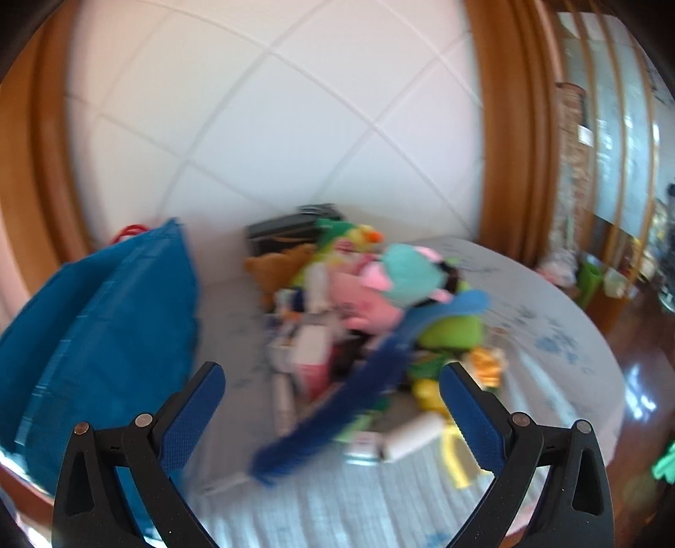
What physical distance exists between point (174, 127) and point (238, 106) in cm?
20.3

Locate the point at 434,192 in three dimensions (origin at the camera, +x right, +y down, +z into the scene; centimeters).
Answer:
(36.6, -34.1, 86.0)

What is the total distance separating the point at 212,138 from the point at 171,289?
0.483 metres

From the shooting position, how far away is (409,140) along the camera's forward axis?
74.1cm

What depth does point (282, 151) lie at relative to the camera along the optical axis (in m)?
0.678

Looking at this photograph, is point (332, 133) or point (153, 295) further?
point (332, 133)

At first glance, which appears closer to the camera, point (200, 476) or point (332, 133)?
point (200, 476)

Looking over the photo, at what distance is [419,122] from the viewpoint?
2.339ft

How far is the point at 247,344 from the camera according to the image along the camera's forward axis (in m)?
0.564

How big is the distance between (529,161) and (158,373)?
1.252m

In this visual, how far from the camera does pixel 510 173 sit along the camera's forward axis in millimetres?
763

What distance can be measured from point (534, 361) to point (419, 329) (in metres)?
0.285

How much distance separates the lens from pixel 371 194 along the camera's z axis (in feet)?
2.669

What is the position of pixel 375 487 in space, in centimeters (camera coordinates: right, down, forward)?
(5.7, 28.0, 27.9)

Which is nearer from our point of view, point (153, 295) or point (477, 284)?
point (153, 295)

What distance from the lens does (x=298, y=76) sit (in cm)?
56.4

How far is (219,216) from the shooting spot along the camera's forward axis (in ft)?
2.374
